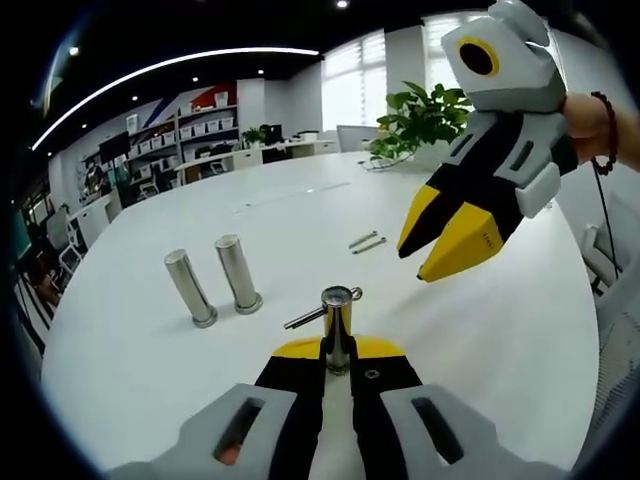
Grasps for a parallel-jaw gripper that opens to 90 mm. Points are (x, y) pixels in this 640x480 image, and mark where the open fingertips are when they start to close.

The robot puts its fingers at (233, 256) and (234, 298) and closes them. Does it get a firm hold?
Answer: Yes

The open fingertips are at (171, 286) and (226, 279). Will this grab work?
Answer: No

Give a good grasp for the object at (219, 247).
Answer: [[207, 275], [269, 266]]

